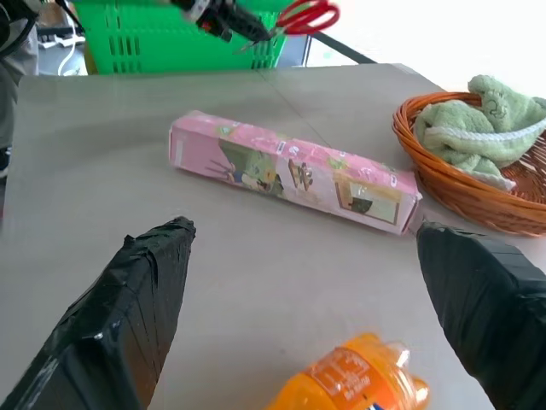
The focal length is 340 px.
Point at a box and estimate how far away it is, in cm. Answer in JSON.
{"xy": [351, 187], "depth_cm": 33.3}
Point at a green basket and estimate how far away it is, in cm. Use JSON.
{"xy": [135, 36], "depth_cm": 53.2}
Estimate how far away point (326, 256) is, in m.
0.325
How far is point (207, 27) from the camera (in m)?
0.407
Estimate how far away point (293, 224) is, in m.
0.351
